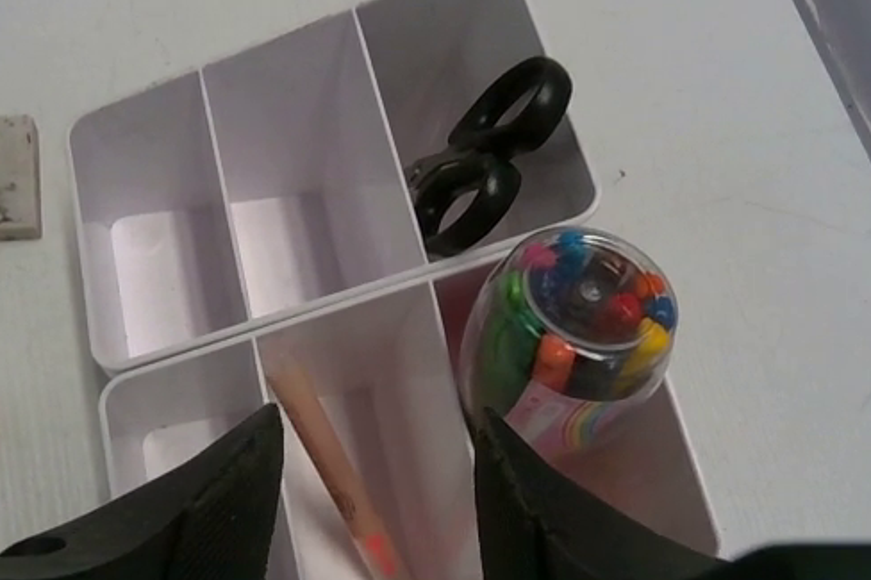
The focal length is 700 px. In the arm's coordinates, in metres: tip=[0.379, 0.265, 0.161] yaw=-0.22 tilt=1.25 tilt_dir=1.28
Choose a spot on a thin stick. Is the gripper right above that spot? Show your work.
Thin stick: at (334, 470)
Where the gripper would land: (331, 484)
Offset right in the picture ≈ 0.000 m
Offset up in the picture ≈ 0.004 m
Picture right, in the arm's axes = (cos(yaw), sin(yaw)) = (cos(-0.22), sin(-0.22)) = (0.976, -0.218)
Picture up, in the arm's axes = (-sin(yaw), cos(yaw)) = (0.218, 0.976)
Move = offset right × picture right + offset up × picture up = 0.000 × (0.976, -0.218) + 0.004 × (0.218, 0.976) = (0.001, 0.004) m
New position = tip + move = (0.379, 0.265) + (0.001, 0.004) = (0.380, 0.269) m
Length of the move = √(0.001² + 0.004²) = 0.004 m
Lined up (within 0.02 m)? 0.004 < 0.02, so yes
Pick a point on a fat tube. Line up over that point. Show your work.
Fat tube: at (575, 336)
Where the gripper would land: (331, 484)
Offset right in the picture ≈ 0.041 m
Offset up in the picture ≈ 0.019 m
Picture right, in the arm's axes = (cos(yaw), sin(yaw)) = (cos(-0.22), sin(-0.22)) = (0.976, -0.218)
Picture up, in the arm's axes = (-sin(yaw), cos(yaw)) = (0.218, 0.976)
Move = offset right × picture right + offset up × picture up = 0.041 × (0.976, -0.218) + 0.019 × (0.218, 0.976) = (0.044, 0.010) m
New position = tip + move = (0.379, 0.265) + (0.044, 0.010) = (0.423, 0.275) m
Length of the move = √(0.044² + 0.010²) = 0.045 m
Already lined up (within 0.02 m)? 0.045 ≥ 0.02, so no
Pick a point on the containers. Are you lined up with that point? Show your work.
Containers: at (165, 256)
Where the gripper would land: (331, 484)
Offset right in the picture ≈ -0.069 m
Offset up in the picture ≈ 0.104 m
Picture right, in the arm's axes = (cos(yaw), sin(yaw)) = (cos(-0.22), sin(-0.22)) = (0.976, -0.218)
Picture up, in the arm's axes = (-sin(yaw), cos(yaw)) = (0.218, 0.976)
Move = offset right × picture right + offset up × picture up = -0.069 × (0.976, -0.218) + 0.104 × (0.218, 0.976) = (-0.045, 0.117) m
New position = tip + move = (0.379, 0.265) + (-0.045, 0.117) = (0.334, 0.382) m
Length of the move = √((-0.045)² + 0.117²) = 0.125 m
Lined up (within 0.02 m)? 0.125 ≥ 0.02, so no
